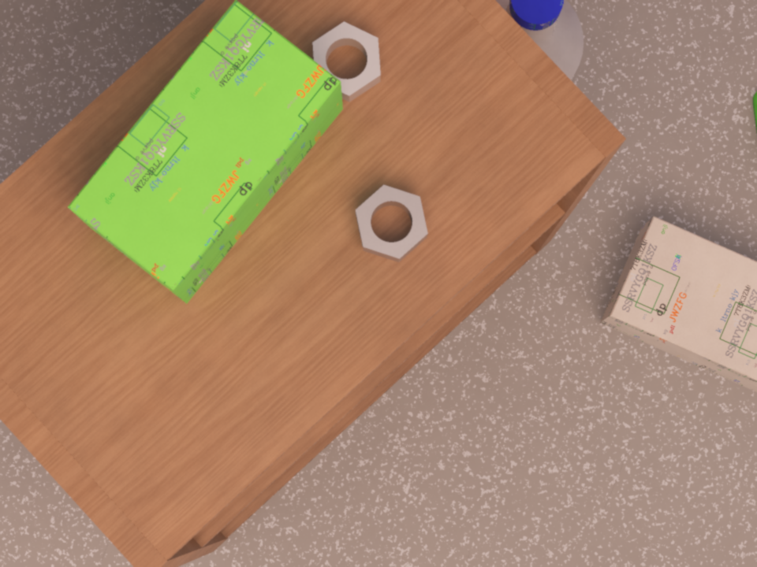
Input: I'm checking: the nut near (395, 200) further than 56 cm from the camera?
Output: yep
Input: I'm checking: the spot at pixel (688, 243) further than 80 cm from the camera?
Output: yep
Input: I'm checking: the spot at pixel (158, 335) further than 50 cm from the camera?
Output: yep
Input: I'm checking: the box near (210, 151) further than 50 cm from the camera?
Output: yep
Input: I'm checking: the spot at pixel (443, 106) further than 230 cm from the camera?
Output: nope
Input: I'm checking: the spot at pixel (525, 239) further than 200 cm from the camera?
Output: nope
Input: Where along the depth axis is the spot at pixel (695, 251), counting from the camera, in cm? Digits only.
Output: 139.4
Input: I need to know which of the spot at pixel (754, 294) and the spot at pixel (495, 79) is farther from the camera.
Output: spot at pixel (754, 294)
